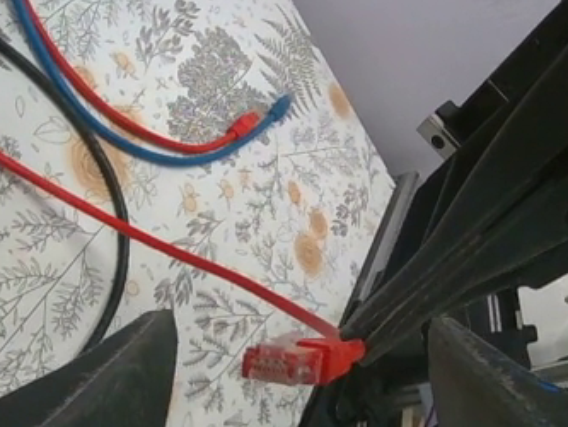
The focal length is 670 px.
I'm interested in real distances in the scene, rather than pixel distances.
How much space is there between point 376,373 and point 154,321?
1.538 feet

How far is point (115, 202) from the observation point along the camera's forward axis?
411 millimetres

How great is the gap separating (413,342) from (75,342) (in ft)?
1.004

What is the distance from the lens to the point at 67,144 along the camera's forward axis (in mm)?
398

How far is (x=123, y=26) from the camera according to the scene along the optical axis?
1.555 feet

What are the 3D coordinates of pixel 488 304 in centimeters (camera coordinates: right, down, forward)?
(16.1, 7.2, 51.8)

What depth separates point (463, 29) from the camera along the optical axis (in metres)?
0.708

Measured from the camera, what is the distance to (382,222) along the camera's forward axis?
72.1 cm

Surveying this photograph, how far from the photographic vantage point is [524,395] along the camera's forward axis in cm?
9.4

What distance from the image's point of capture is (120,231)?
0.394 meters

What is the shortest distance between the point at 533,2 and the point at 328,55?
223 millimetres

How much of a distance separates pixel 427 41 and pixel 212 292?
413 mm

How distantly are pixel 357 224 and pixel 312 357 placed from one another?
0.526 metres

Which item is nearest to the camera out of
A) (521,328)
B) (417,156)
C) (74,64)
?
(74,64)

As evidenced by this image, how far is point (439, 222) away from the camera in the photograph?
0.225 metres

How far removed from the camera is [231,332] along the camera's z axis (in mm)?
462

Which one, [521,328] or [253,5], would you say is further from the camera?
[253,5]

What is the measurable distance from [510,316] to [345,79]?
0.370m

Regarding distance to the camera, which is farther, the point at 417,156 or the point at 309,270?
the point at 417,156

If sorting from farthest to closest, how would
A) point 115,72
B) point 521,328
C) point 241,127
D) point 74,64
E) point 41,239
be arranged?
point 241,127 > point 521,328 > point 115,72 > point 74,64 > point 41,239

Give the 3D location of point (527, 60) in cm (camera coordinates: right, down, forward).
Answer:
(7.6, -4.8, 20.8)

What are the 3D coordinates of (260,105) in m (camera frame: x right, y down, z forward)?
(-0.020, -0.093, 0.588)

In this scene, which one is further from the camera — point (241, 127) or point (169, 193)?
point (241, 127)
